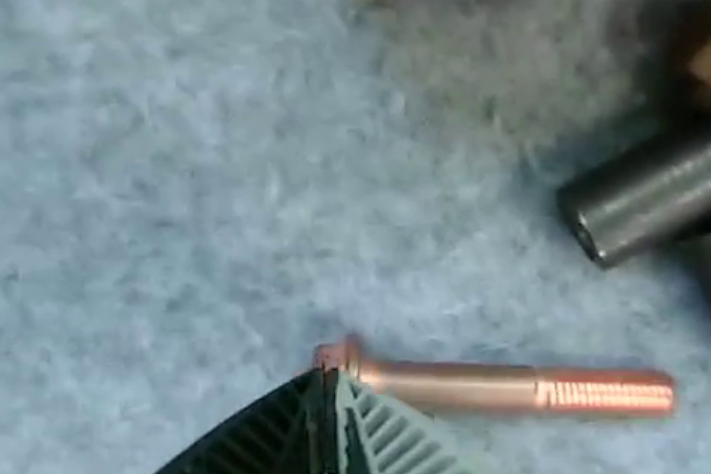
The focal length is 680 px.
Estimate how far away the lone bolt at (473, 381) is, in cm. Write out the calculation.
True size ≈ 7.3 cm
Edge pixels: (318, 364), (675, 404)
Size in pixels = √((675 - 318)² + (404 - 364)²) = 359 px
Depth = focal length × true size / size in pixels = 680 × 7.3 / 359 = 13.8 cm
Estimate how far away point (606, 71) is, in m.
0.124
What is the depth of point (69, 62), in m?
0.127
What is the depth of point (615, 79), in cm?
12.4
